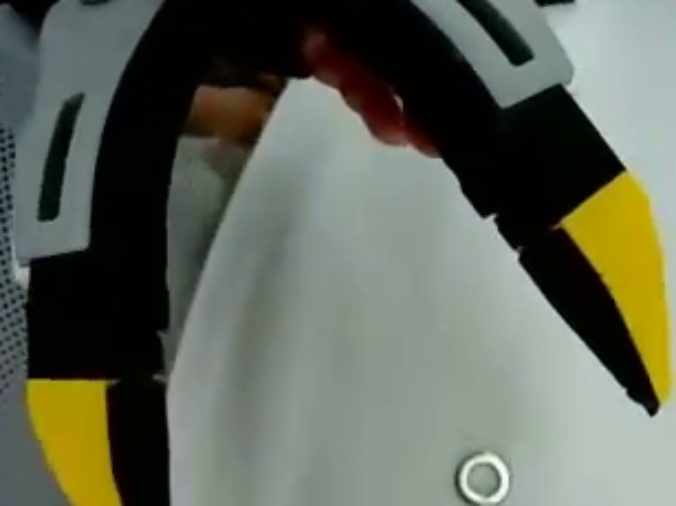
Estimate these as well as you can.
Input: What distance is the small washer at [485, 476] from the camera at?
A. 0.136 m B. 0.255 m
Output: A
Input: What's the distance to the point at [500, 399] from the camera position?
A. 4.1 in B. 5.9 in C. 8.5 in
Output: B
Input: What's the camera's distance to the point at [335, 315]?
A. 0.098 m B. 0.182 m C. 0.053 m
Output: B
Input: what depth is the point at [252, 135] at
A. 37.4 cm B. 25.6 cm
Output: B
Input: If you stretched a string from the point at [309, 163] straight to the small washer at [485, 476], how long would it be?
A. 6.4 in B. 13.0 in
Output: A
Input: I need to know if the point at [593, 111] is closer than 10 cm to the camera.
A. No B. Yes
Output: A
